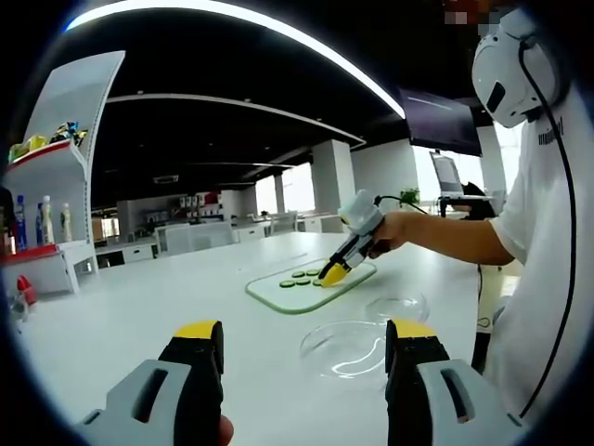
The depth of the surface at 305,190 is 576.8 cm.
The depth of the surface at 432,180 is 386.6 cm.
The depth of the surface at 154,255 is 175.6 cm.
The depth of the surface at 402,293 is 30.9 cm.
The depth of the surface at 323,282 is 37.7 cm.
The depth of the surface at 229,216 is 578.9 cm.
